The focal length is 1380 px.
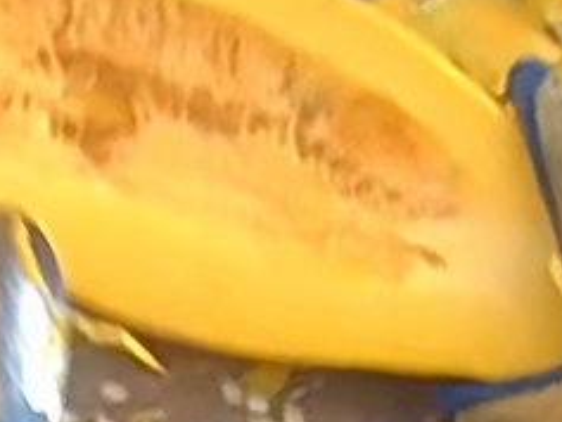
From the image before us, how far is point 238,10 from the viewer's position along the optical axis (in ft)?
1.571

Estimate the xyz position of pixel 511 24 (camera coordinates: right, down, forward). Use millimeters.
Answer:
(96, -78, 573)

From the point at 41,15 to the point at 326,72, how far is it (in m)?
0.102

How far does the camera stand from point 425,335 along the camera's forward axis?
18.53 inches

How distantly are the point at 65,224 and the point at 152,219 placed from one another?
0.030 metres

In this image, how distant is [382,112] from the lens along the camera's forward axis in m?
0.487

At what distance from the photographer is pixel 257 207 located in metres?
0.489

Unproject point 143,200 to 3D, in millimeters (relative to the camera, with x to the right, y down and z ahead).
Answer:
(-48, -4, 489)

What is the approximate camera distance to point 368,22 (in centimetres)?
47.6

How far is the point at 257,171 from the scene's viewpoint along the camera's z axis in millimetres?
489

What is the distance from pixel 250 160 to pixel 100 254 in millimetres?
61

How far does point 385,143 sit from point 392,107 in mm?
16

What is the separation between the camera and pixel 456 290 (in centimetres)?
47.5

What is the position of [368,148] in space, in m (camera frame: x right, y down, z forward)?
(0.031, -0.023, 0.494)

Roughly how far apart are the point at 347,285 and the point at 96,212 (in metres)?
0.091

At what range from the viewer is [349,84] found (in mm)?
487

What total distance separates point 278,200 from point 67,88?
0.086m

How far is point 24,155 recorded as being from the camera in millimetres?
487
